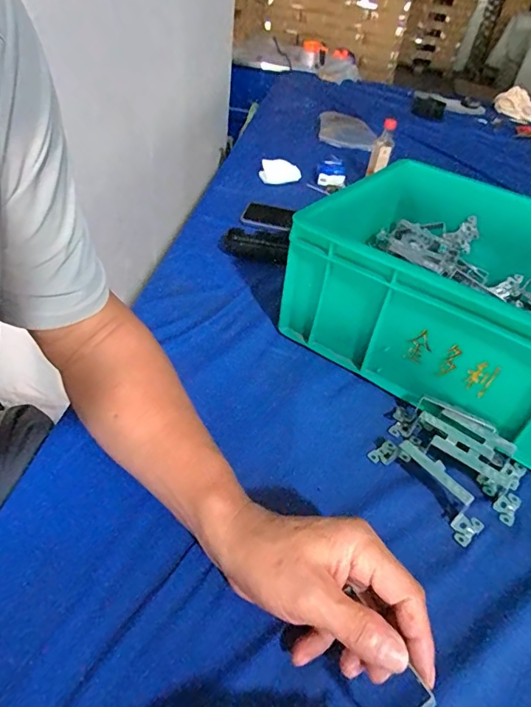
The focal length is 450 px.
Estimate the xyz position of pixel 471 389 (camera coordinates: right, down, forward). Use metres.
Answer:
(0.198, 0.034, 0.433)

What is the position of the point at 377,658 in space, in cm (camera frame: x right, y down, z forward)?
(6.2, 16.9, 25.0)

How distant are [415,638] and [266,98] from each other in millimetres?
1600

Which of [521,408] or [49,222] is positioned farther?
[521,408]

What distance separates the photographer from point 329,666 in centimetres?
29.2

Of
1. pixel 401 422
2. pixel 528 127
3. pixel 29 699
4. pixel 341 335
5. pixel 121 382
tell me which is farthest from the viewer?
pixel 528 127

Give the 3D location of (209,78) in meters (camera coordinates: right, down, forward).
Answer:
(-0.166, -0.821, 1.346)

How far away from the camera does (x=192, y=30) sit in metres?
1.197

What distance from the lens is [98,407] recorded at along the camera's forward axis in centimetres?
36.4

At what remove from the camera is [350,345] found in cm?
49.8

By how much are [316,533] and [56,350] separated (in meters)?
0.259

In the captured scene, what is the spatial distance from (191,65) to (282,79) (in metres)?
0.406

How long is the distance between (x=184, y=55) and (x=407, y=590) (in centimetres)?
134.7

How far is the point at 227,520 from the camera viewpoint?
0.294 meters

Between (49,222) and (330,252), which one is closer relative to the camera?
(49,222)

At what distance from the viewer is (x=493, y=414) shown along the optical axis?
1.431ft

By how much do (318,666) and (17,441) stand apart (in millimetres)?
349

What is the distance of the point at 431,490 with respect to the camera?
0.401 m

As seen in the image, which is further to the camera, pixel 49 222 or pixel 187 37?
pixel 187 37

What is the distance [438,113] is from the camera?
1.436 m

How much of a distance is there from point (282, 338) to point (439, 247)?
243 mm

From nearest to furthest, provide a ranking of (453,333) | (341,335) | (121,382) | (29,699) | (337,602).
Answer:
(337,602) < (29,699) < (121,382) < (453,333) < (341,335)

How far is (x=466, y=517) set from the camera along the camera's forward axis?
1.258ft
